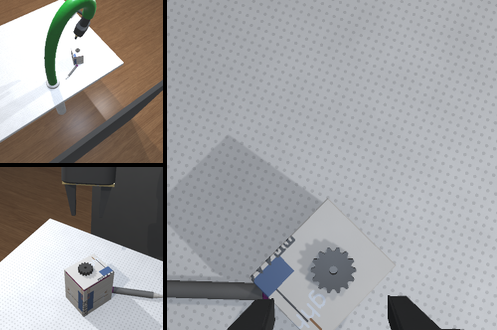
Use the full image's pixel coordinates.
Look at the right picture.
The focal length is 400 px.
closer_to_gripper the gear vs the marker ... the gear
